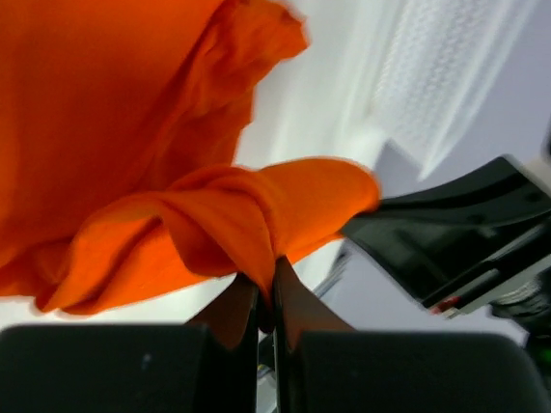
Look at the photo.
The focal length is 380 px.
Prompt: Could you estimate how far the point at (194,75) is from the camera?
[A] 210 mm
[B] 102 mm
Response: A

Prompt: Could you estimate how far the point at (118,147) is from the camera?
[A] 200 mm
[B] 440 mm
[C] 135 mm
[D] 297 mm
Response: A

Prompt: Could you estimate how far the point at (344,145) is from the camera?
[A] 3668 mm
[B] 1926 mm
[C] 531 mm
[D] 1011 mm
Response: C

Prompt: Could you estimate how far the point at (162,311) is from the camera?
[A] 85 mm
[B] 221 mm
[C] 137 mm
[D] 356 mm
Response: D

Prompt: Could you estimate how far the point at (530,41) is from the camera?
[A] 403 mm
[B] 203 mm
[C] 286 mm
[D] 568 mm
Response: D

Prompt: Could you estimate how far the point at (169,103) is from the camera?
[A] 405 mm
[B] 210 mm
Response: B

